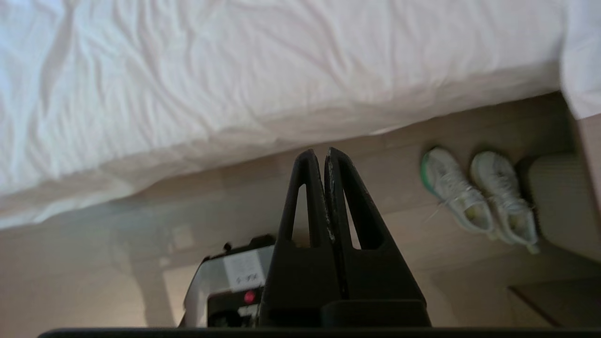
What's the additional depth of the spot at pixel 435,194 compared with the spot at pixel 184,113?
46.0 cm
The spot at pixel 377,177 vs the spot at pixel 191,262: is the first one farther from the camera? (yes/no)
no
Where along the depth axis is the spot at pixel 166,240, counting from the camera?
119.3 cm
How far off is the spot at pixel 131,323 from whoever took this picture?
126.0 cm
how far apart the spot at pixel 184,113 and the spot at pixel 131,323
117.8 cm
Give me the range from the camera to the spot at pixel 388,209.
102.0 cm
